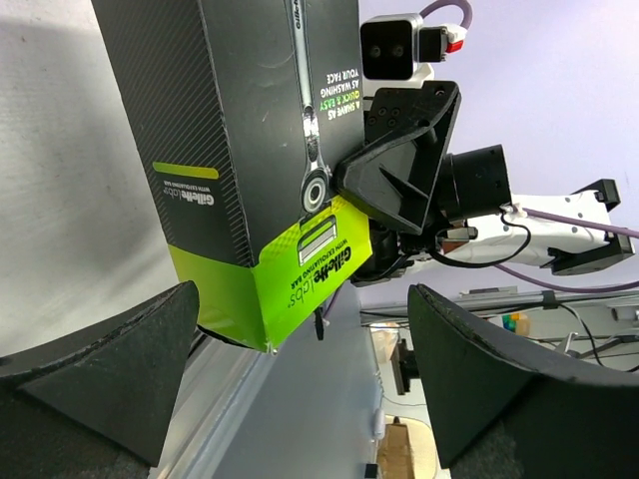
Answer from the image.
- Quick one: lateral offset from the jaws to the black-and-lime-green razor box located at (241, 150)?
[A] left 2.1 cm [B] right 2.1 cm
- [A] left 2.1 cm
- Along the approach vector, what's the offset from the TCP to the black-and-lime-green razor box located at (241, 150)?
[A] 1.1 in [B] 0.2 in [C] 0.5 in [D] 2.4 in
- [A] 1.1 in
